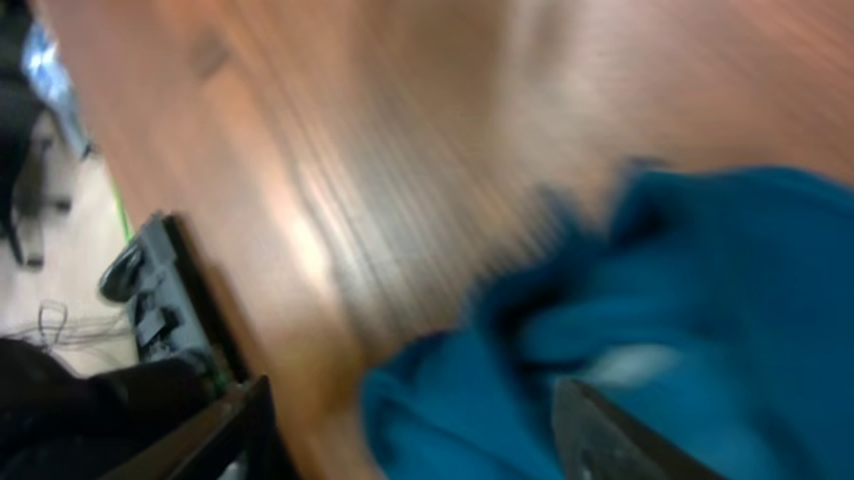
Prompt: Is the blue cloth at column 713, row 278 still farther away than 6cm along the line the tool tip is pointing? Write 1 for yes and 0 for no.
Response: 1

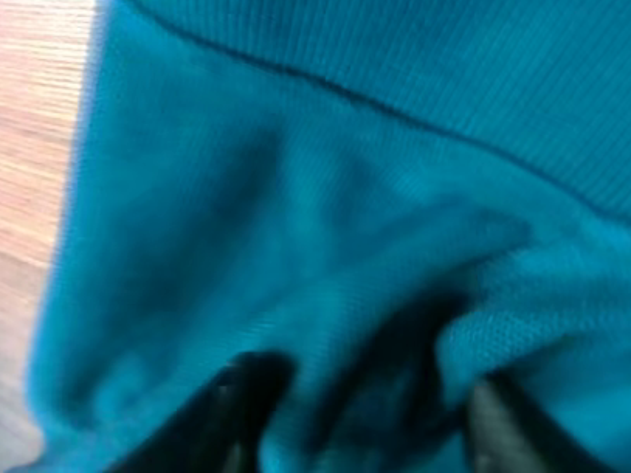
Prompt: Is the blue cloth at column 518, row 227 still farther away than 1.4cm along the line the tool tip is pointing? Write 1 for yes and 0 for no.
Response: 1

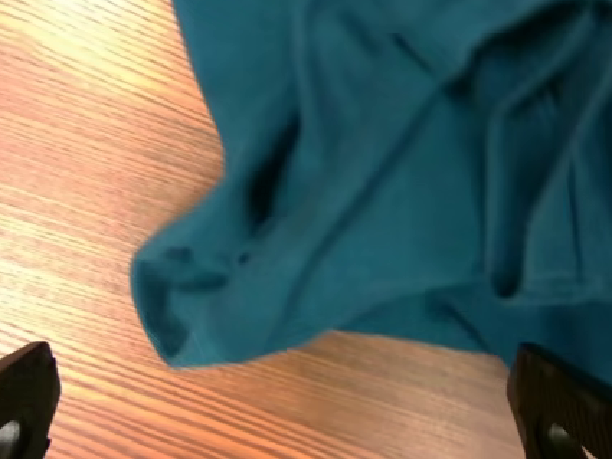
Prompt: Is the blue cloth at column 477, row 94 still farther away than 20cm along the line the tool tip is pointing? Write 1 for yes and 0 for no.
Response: 0

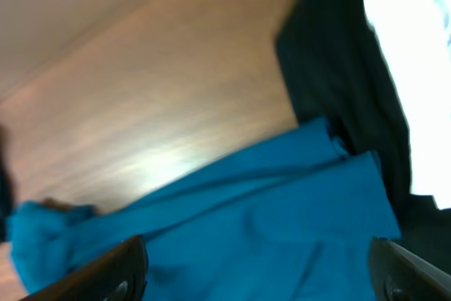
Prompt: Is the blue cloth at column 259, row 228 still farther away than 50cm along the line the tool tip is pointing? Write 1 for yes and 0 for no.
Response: 0

